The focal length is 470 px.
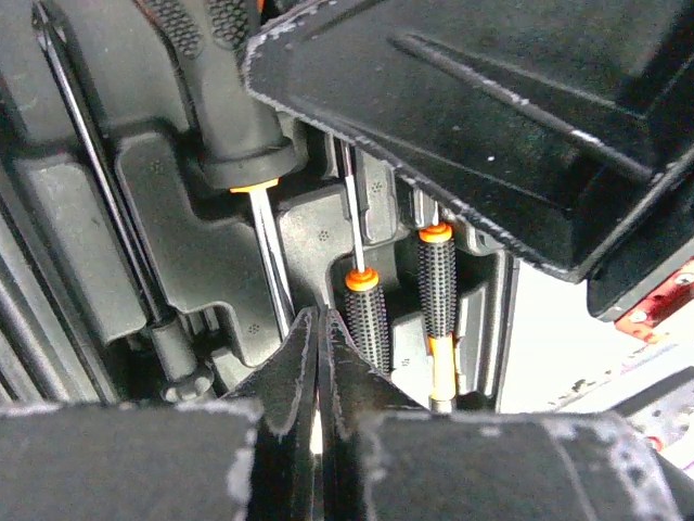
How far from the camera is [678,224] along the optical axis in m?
0.069

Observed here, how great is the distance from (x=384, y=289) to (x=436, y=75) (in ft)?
0.357

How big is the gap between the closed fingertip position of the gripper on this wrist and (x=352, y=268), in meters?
0.026

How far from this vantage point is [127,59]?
0.106 metres

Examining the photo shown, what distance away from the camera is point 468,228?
0.164m

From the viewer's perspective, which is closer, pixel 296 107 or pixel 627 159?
pixel 627 159

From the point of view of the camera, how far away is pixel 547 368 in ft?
0.900

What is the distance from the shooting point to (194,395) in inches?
5.75

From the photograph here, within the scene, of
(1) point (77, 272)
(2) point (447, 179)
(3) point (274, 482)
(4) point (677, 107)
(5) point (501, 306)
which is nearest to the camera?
(3) point (274, 482)

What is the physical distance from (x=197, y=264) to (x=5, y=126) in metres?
0.055

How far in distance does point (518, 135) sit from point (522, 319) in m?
0.175

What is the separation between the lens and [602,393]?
31.7 centimetres

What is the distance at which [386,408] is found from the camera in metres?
0.076

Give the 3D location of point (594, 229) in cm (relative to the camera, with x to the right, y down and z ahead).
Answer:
(4.4, -0.5, 8.5)

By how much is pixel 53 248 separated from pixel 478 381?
0.170 metres

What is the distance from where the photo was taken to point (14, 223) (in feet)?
0.333

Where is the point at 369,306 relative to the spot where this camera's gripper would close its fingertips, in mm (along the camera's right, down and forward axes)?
(17, -3, 13)

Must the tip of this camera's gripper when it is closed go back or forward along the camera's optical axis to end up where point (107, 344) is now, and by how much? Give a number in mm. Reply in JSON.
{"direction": "back", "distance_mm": 20}

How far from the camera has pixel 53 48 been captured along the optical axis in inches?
3.90

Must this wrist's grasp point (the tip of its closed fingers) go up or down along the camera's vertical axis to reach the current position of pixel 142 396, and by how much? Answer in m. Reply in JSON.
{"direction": "down", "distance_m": 0.023}

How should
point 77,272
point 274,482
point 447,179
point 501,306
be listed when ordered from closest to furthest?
point 274,482 < point 447,179 < point 77,272 < point 501,306

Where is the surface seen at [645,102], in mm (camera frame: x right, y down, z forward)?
(49, -26, 79)

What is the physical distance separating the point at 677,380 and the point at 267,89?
0.363 metres

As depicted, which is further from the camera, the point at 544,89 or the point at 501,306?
the point at 501,306

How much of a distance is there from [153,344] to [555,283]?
0.647ft

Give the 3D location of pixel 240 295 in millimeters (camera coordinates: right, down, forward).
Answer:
(-33, 11, 142)
